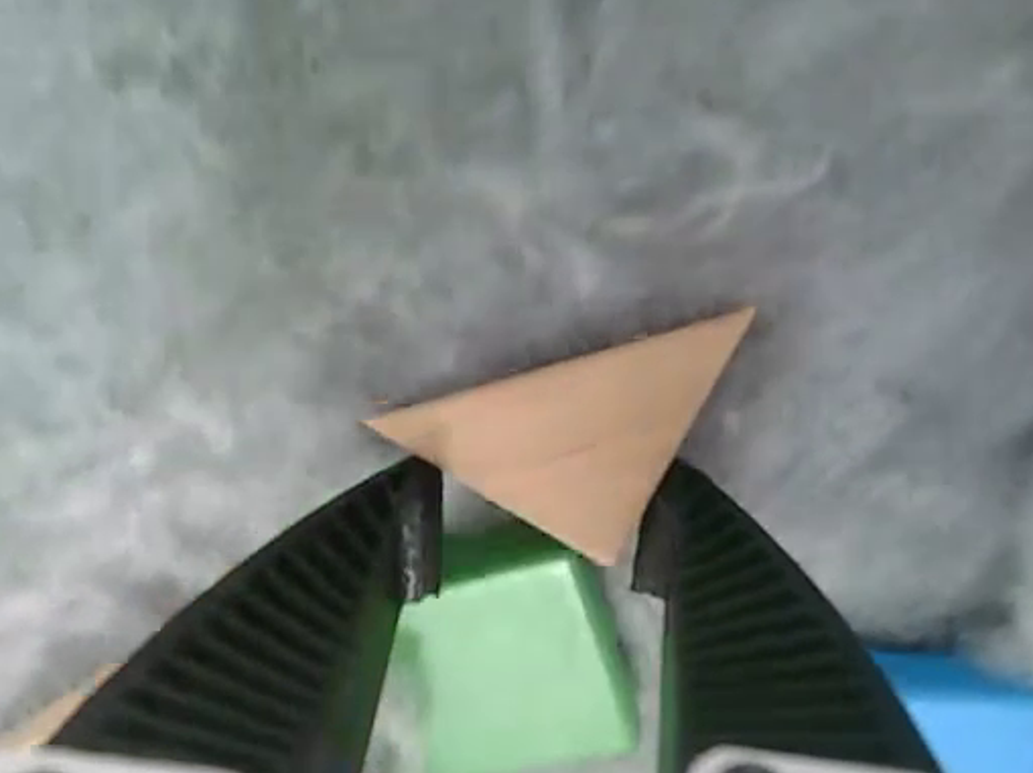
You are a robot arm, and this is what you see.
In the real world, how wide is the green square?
29 millimetres
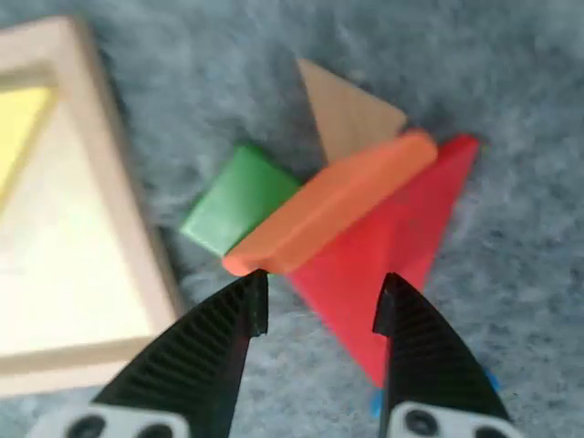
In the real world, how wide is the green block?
20 millimetres
